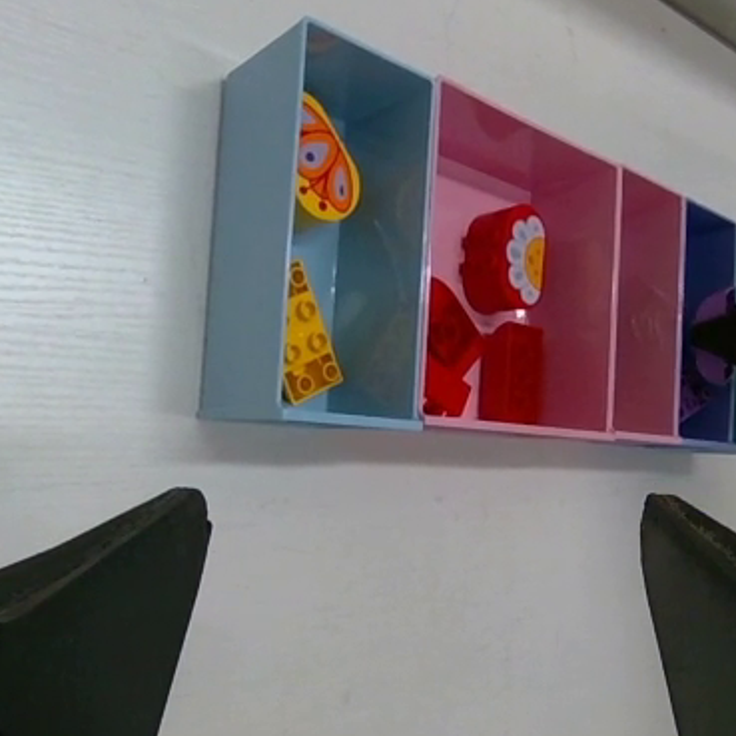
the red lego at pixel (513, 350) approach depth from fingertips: 253 mm
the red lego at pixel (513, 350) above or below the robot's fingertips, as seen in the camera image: Above
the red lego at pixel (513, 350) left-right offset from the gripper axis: Right: 43 mm
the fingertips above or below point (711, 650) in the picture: Above
